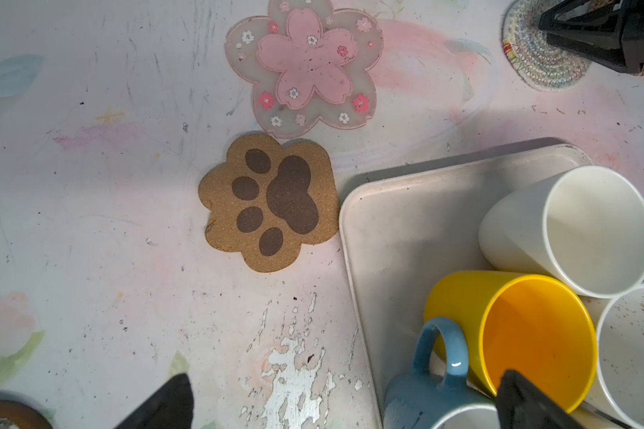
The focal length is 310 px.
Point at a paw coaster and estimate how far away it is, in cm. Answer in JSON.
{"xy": [267, 194], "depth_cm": 28.5}
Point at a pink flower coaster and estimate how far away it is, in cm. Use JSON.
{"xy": [307, 51], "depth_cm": 31.0}
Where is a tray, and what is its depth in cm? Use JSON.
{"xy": [409, 219], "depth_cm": 29.9}
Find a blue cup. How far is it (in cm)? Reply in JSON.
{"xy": [440, 419], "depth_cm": 17.7}
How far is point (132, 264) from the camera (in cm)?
26.4
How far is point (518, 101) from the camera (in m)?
0.337
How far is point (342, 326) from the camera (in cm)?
27.9
